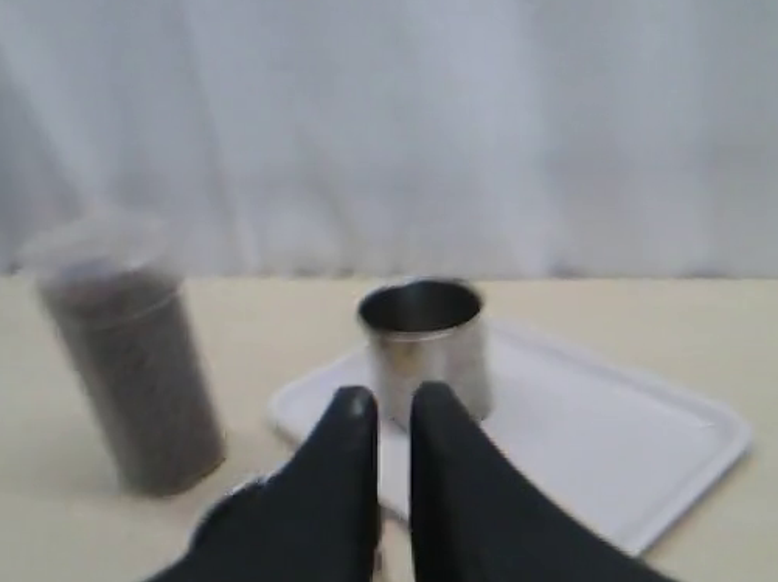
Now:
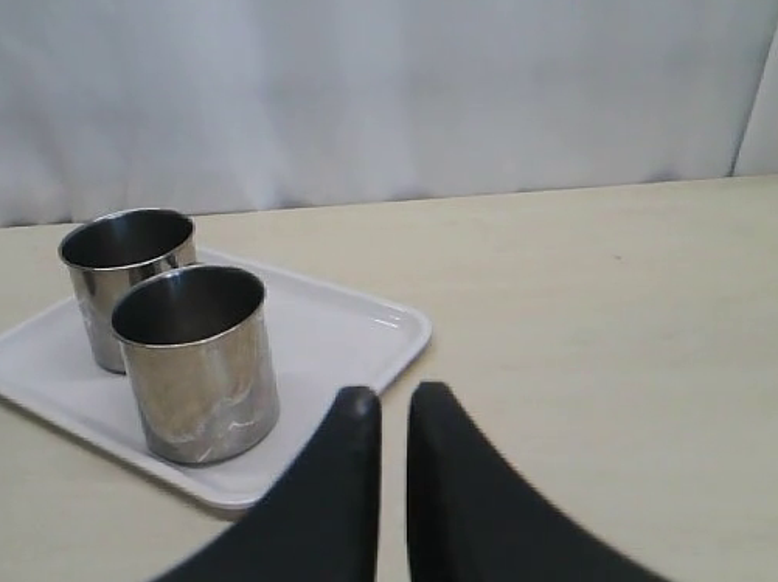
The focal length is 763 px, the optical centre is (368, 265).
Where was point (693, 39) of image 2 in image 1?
out of view
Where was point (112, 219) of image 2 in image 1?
[404, 286]
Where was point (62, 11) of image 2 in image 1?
[368, 81]
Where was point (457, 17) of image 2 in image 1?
out of view
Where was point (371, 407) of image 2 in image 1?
on the gripper
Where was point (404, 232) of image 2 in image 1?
[701, 315]
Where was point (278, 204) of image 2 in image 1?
[553, 272]
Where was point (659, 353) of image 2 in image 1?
out of view
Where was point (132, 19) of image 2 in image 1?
[431, 87]
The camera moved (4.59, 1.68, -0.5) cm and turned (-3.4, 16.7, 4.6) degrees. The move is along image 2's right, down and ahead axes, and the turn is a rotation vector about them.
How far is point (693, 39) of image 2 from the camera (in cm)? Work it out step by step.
Match in image 1: out of view, so can't triangulate
Depth by eye ≈ 63.4 cm
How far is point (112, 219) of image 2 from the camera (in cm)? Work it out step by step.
Match in image 1: (404, 286)
Lens distortion: small
Without the rotation = (404, 286) rotated by (3.4, -16.7, -4.6) degrees = (178, 247)
Parallax in x = 178 - 112 = 66 px
Pixels from centre = 178 - 368 = -190 px
Depth = (focal length · move right - pixels from centre · move ahead) / parallax = (763 · 4.59 - (-190) · (-0.5)) / 66 = (3502.17 - 95) / 66 = 3407.17 / 66 = 51.6 cm
